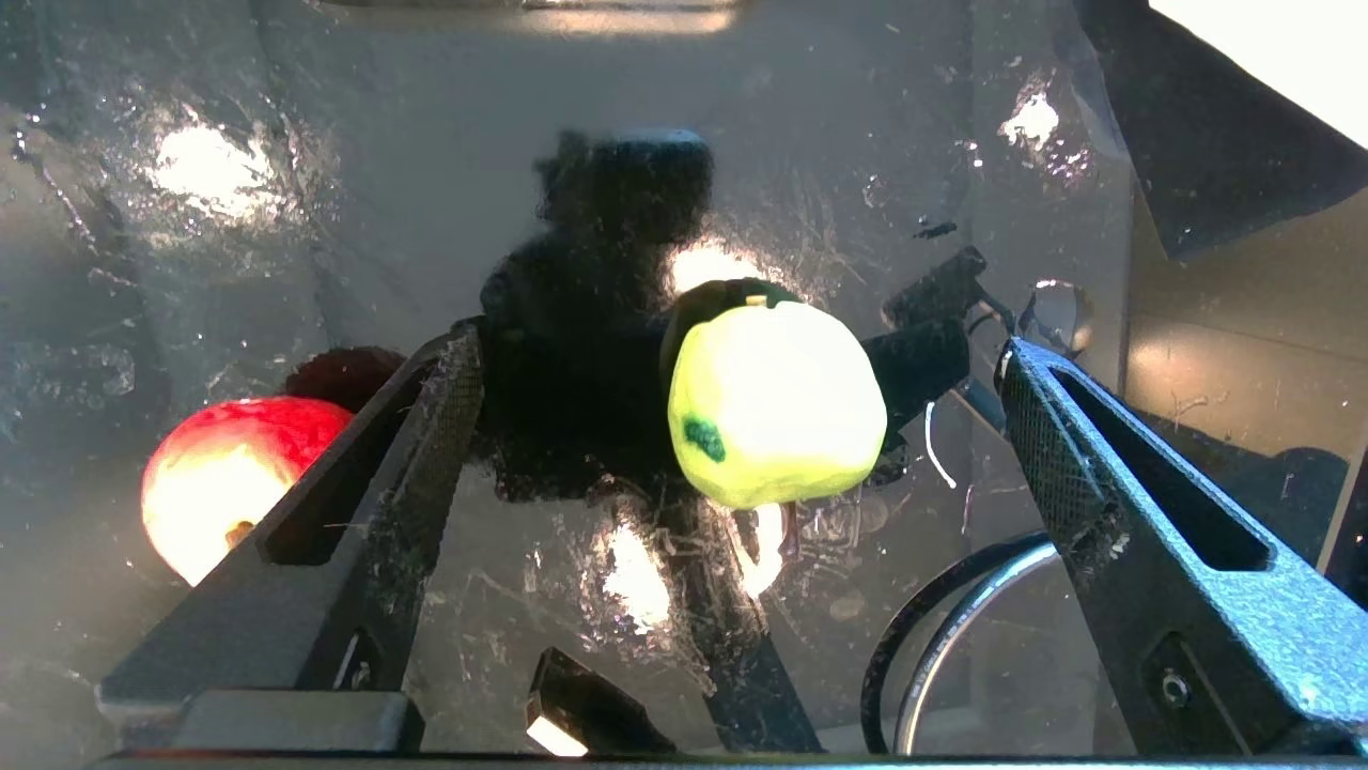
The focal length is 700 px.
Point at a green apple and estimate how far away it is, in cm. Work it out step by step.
Pixel: (775, 400)
Edges: (668, 419), (879, 386)
Size in pixels = sqrt((879 - 668)^2 + (419 - 386)^2) = 214 px
True size: about 3.2 cm
Depth = focal length * true size / size in pixels = 700 * 3.2 / 214 = 10.5 cm
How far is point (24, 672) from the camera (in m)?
0.133
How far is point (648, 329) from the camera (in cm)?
12.6
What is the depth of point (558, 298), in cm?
12.3
